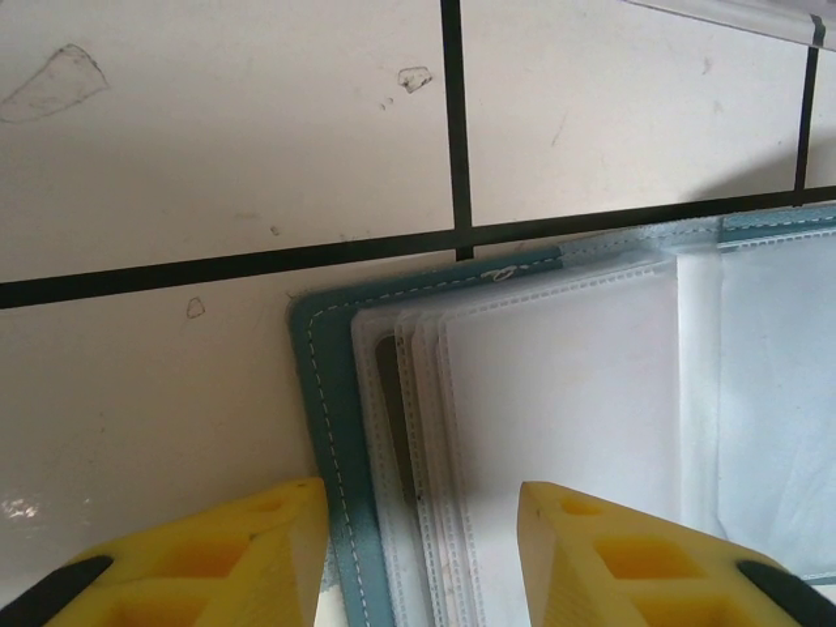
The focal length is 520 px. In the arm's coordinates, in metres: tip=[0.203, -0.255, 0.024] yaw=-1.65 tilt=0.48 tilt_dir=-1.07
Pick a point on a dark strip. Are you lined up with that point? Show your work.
Dark strip: pixel (28, 293)
Where the gripper would land: (410, 488)
Gap right in the image ≈ -0.059 m
Gap up in the image ≈ 0.039 m
Image right, in the arm's axes = (cos(yaw), sin(yaw)) = (cos(-1.65), sin(-1.65)) = (-0.079, -0.997)
Image up, in the arm's axes = (-sin(yaw), cos(yaw)) = (0.997, -0.079)
Move = gap right × image right + gap up × image up = -0.059 × (-0.079, -0.997) + 0.039 × (0.997, -0.079) = (0.044, 0.056) m
Target = tip + move = (0.203, -0.255) + (0.044, 0.056) = (0.247, -0.199) m
Distance to move = √(0.044² + 0.056²) = 0.071 m
Lined up (within 0.02 m)? 0.071 ≥ 0.02, so no
